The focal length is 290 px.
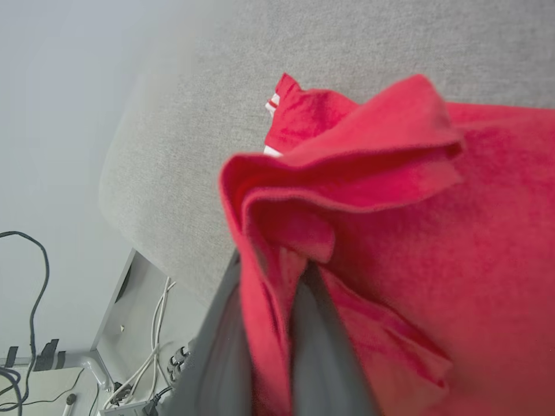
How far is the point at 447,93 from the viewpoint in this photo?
0.152 m

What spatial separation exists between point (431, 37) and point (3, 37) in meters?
0.668

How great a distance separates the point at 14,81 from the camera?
1.614 feet

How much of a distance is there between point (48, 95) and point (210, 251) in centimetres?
55.3

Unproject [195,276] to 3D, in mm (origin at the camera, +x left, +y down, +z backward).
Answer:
(75, 63, -259)

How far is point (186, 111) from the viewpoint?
0.331 meters

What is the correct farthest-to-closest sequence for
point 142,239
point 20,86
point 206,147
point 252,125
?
1. point 20,86
2. point 142,239
3. point 206,147
4. point 252,125

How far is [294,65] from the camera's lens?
0.232 m

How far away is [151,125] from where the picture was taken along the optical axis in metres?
0.391

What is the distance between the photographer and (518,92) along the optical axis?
13.2 cm

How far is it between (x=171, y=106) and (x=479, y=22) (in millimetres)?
327

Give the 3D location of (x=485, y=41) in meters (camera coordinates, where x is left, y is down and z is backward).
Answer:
(-0.109, -0.088, -0.147)

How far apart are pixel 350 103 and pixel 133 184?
0.332 m

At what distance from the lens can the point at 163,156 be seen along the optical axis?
34.3 cm

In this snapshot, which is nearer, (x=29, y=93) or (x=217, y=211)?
(x=217, y=211)

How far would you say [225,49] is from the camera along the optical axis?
0.313 meters

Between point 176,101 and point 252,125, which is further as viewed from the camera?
point 176,101

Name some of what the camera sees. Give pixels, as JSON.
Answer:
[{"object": "garment", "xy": [477, 231]}]
